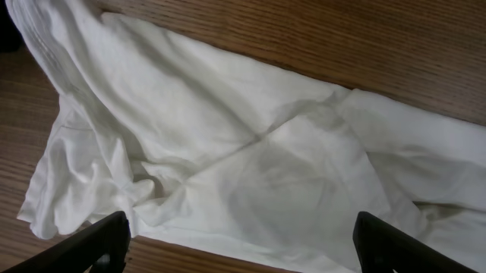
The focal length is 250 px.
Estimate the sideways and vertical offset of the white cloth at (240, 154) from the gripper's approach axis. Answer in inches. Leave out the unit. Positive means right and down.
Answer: (-0.1, 0.9)
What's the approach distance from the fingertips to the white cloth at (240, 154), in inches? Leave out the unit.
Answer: 3.6
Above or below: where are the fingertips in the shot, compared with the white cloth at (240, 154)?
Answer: below
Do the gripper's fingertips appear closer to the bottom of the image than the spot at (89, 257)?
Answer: no
